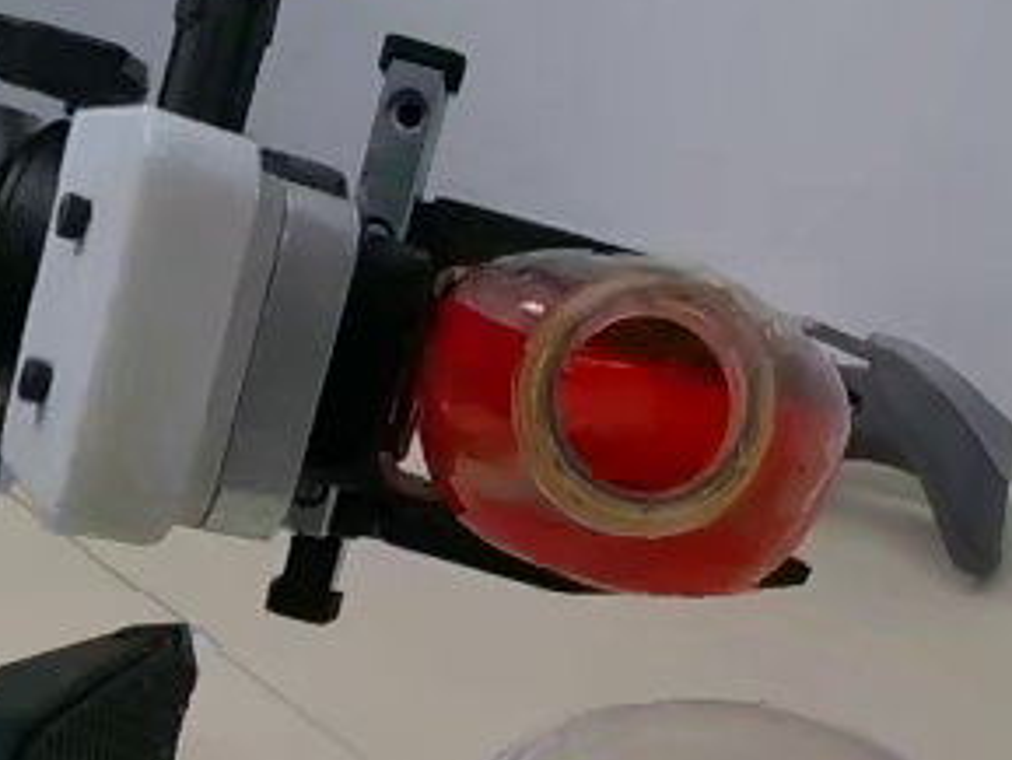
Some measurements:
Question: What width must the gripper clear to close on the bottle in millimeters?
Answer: 56 mm

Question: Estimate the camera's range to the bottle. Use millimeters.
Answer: 163 mm

